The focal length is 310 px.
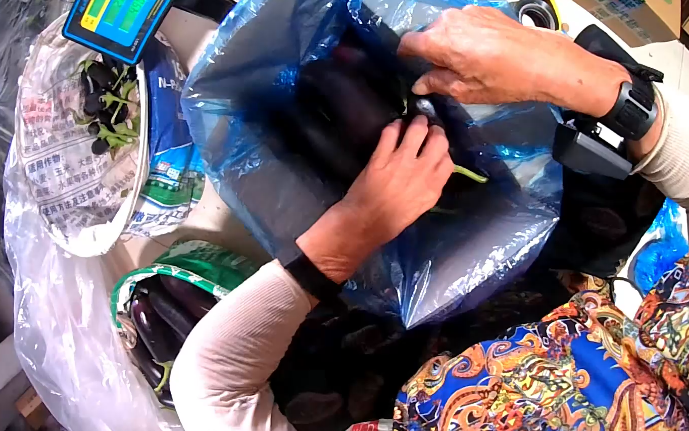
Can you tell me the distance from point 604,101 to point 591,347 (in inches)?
7.08

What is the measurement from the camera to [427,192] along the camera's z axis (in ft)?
0.96

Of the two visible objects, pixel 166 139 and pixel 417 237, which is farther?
pixel 166 139

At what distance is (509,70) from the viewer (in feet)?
0.52

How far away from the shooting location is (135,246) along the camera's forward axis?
32.39 inches

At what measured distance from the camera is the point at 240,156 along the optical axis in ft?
1.10

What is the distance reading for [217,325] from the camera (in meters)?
0.23

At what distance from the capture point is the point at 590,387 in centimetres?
14.5

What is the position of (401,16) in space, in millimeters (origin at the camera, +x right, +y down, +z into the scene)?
(53, -194, 254)

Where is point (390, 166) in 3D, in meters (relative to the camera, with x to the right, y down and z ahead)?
(0.043, -0.046, 0.288)

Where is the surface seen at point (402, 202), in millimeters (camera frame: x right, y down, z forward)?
(55, -12, 288)

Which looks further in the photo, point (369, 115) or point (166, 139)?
point (166, 139)

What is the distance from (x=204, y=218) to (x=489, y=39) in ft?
2.50

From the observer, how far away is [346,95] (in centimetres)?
35.7

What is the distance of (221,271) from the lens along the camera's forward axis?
0.54m

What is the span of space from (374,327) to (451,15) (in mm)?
345

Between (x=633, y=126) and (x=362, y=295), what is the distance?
0.30 m

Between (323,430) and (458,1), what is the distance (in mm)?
474

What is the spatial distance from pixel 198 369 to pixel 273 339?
7.0 centimetres

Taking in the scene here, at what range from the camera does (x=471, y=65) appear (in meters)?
0.17
